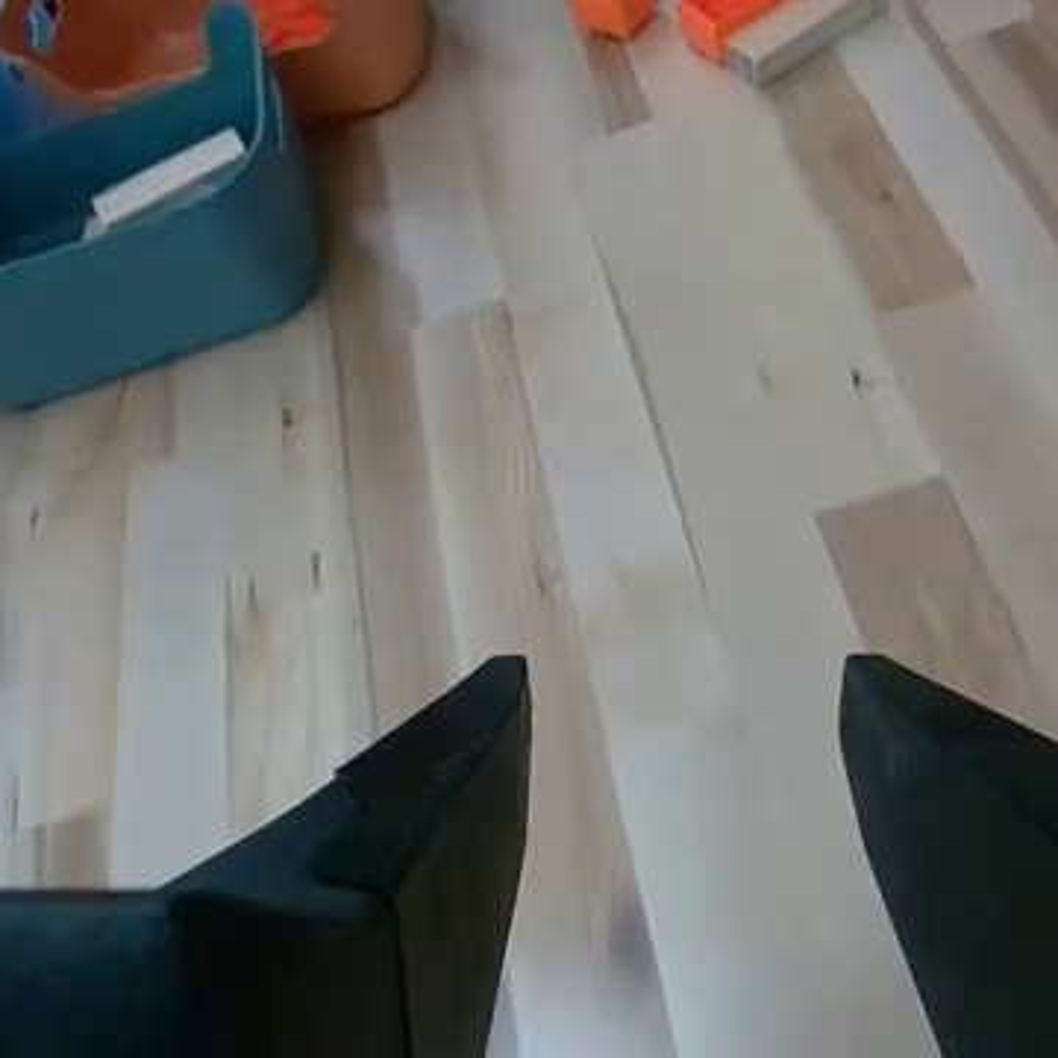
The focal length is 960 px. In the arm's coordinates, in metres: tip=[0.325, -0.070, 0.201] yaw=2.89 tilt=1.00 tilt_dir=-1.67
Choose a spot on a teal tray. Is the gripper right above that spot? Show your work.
Teal tray: at (16, 310)
Spot straight below the gripper: (798, 1008)
Gap right in the picture ≈ -0.274 m
Gap up in the picture ≈ 0.249 m
Picture right, in the arm's axes = (cos(yaw), sin(yaw)) = (cos(2.89), sin(2.89)) = (-0.969, 0.249)
Picture up, in the arm's axes = (-sin(yaw), cos(yaw)) = (-0.249, -0.969)
Move = gap right · picture right + gap up · picture up = -0.274 · (-0.969, 0.249) + 0.249 · (-0.249, -0.969) = (0.204, -0.310) m
Target = tip + move = (0.325, -0.070) + (0.204, -0.310) = (0.529, -0.380) m
Distance to move = √(0.204² + (-0.310)²) = 0.371 m
Lined up (within 0.02 m)? 0.371 ≥ 0.02, so no
